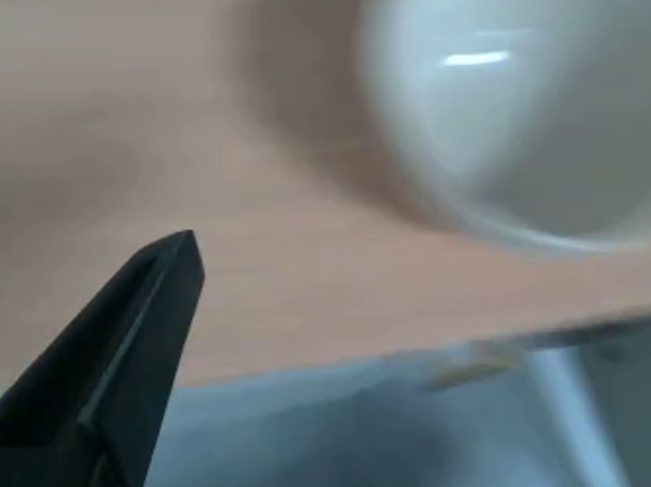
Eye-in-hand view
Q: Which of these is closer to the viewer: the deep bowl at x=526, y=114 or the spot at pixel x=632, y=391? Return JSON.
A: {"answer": "deep bowl at x=526, y=114"}
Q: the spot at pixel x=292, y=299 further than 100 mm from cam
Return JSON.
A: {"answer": true}
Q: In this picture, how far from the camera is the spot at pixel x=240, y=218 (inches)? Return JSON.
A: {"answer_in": 9.9}
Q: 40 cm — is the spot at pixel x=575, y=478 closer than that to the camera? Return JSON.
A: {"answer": false}
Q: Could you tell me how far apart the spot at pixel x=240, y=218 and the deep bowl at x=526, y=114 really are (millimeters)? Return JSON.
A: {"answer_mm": 141}
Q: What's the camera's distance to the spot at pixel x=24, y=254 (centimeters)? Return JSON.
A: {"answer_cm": 23.0}
